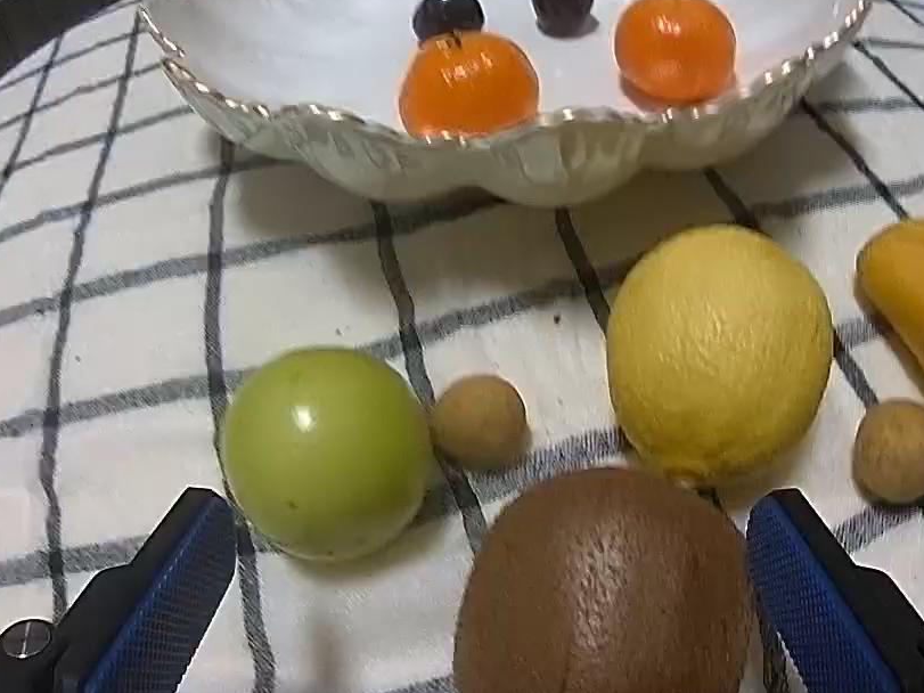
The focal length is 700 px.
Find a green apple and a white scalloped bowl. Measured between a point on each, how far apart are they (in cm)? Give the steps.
Green apple: at (325, 438), depth ~ 14.0 cm
White scalloped bowl: at (286, 37), depth ~ 29.3 cm
Gap across the image ~ 16.1 cm
Depth gap = 29.3 - 14.0 = 15.3 cm
Total distance = sqrt(gap across the image**2 + depth gap**2) = sqrt(16.1**2 + 15.3**2) = 22.2 cm
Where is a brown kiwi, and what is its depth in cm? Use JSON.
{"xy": [603, 628], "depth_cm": 10.5}
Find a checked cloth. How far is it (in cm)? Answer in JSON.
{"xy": [90, 268], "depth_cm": 23.6}
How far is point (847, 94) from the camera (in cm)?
27.0
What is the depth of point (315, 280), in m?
0.22
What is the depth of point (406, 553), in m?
0.16
